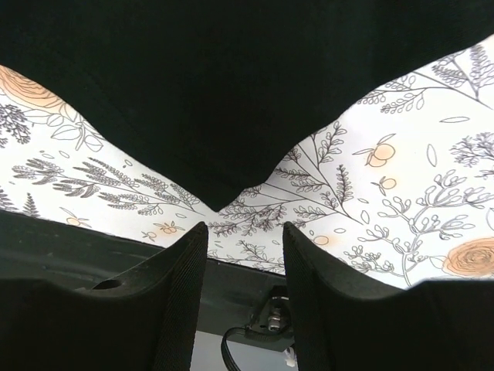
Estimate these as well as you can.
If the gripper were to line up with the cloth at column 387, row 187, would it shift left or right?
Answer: Easy: right.
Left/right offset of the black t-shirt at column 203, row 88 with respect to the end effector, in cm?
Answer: 1.7 cm left to line up with the black t-shirt at column 203, row 88.
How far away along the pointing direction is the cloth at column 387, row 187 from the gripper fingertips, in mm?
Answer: Looks like 18 mm.
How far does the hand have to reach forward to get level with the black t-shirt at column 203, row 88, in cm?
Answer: Approximately 3.0 cm.
